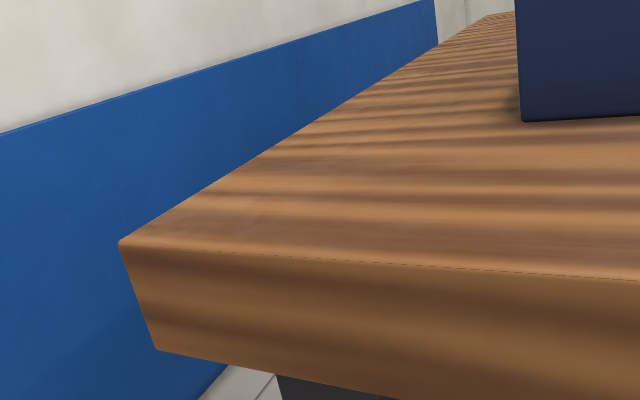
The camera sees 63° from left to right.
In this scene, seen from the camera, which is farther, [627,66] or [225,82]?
[225,82]

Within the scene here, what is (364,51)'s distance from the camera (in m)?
2.45

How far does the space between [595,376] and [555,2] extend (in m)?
0.27

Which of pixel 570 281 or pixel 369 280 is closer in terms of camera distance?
pixel 570 281

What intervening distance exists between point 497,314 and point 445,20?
3848 mm

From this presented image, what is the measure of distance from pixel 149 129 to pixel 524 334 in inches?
47.68

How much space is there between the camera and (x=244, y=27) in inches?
65.93

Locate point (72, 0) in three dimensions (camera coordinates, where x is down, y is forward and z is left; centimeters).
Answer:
(-43.6, 113.6, 54.1)

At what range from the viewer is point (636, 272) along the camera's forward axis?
20.4 cm

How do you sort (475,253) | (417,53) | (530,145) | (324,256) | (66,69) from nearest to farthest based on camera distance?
(475,253) → (324,256) → (530,145) → (66,69) → (417,53)

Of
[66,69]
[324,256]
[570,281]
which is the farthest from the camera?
[66,69]

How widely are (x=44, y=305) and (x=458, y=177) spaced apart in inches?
39.52

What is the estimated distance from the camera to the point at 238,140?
1616 millimetres

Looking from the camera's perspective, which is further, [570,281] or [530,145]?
[530,145]

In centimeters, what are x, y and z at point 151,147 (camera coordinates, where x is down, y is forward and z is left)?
(-13.2, 130.8, 42.4)

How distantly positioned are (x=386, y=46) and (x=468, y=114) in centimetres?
234.0

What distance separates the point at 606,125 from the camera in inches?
14.71

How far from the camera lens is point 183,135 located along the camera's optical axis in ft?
4.61

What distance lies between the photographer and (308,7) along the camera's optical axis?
6.664 ft

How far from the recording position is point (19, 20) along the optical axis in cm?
103.4

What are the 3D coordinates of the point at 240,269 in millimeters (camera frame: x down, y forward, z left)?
(40, 300, 46)

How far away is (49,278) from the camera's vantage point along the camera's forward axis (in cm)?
107.1

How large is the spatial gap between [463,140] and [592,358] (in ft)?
0.70
